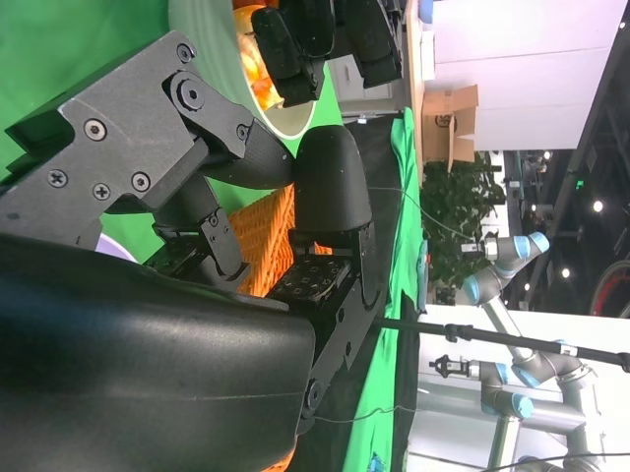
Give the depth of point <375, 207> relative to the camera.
45.5 inches
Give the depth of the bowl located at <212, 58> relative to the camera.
11.7 inches
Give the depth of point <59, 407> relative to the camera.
2.4 inches
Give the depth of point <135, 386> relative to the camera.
2.6 inches
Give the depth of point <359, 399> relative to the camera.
33.6 inches
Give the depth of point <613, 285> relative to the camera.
175.4 inches
